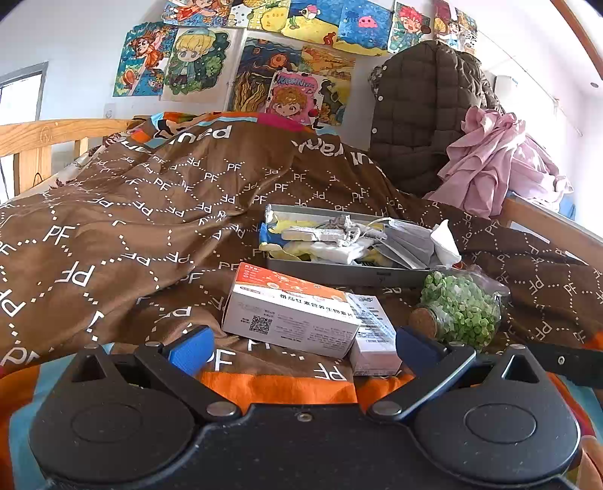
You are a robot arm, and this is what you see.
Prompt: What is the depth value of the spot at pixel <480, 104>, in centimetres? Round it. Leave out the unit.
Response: 74

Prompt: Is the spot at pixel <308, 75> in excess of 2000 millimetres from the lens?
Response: no

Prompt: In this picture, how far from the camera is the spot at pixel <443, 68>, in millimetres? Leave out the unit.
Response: 750

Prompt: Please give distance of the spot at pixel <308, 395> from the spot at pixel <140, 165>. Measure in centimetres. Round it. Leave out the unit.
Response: 50

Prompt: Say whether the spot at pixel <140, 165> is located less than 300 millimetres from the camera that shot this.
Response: no

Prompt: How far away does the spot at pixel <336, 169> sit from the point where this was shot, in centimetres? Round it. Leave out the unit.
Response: 75

